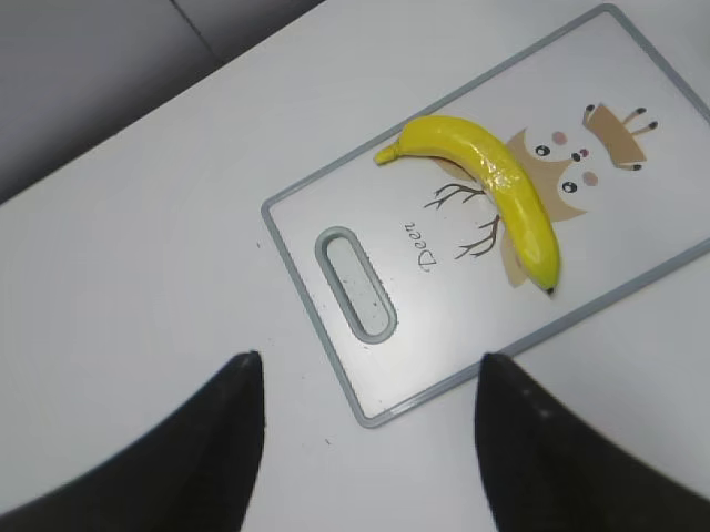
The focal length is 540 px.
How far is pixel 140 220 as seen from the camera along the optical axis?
0.525 m

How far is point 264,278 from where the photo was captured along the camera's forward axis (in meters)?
0.484

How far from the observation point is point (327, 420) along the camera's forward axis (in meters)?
0.441

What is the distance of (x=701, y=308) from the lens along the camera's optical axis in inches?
16.16

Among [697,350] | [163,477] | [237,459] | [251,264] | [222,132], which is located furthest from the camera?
[222,132]

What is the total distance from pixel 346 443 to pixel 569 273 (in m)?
0.221

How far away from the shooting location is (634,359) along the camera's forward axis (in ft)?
1.345

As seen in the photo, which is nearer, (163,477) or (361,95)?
(163,477)

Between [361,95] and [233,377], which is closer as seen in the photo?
[233,377]

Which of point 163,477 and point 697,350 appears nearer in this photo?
point 163,477

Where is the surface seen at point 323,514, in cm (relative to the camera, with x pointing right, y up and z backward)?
(-2.5, -20.6, -42.3)

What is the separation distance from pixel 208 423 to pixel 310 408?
14.72 inches

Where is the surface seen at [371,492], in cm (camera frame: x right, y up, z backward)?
(1.2, -18.8, -42.0)

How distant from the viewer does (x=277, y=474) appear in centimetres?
43.8

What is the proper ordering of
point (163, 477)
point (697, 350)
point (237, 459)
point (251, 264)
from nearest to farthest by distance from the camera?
point (163, 477), point (237, 459), point (697, 350), point (251, 264)

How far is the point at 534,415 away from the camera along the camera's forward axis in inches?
3.56

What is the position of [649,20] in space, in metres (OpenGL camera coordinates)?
(0.253, 0.196, -0.474)

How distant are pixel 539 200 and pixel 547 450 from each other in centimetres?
36.9

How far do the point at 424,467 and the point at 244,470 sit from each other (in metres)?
0.345

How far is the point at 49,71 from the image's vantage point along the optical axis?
504 mm

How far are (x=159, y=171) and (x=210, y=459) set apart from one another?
19.44 inches

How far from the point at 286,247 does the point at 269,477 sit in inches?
7.43

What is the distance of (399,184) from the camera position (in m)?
0.475
